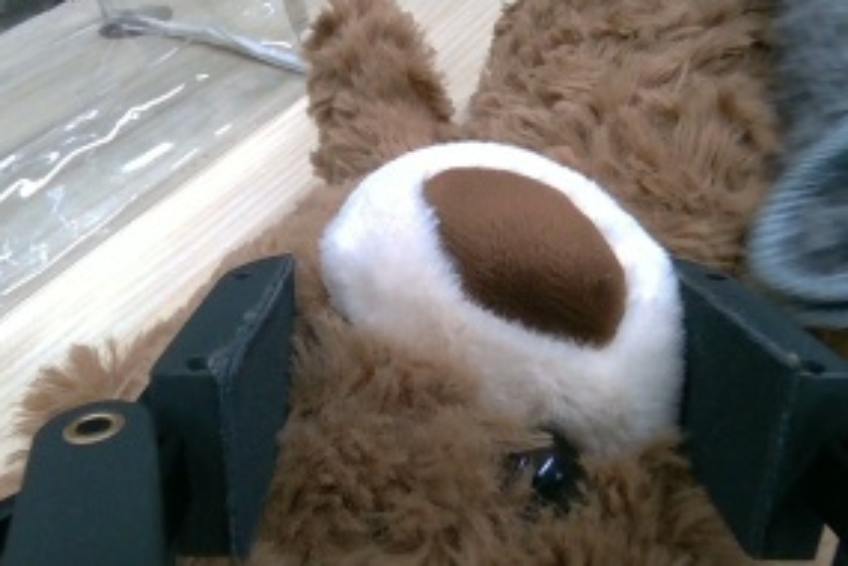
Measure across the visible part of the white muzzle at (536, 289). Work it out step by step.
Real size ≈ 5.3 cm
Edges: (359, 187), (681, 372)
Apparent size = √((681 − 359)² + (372 − 187)²) = 371 px
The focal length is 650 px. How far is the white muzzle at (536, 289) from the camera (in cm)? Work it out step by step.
Depth = focal length × real size / apparent size = 650 × 5.3 / 371 = 9.3 cm
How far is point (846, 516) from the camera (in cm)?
6.7
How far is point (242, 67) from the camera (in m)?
0.37
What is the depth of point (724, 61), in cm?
14.1
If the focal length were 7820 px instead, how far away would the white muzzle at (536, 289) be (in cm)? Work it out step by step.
Depth = focal length × real size / apparent size = 7820 × 5.3 / 371 = 111.7 cm
